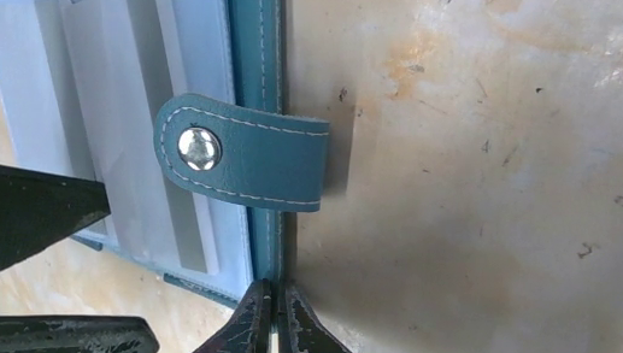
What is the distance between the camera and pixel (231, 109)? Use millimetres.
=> 107 millimetres.
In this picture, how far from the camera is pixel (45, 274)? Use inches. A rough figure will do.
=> 10 inches.
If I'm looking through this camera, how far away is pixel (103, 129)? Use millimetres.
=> 177 millimetres.
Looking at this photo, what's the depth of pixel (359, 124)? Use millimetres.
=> 123 millimetres.
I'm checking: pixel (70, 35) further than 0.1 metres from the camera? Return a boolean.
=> True
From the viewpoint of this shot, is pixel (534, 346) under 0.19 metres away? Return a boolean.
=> True
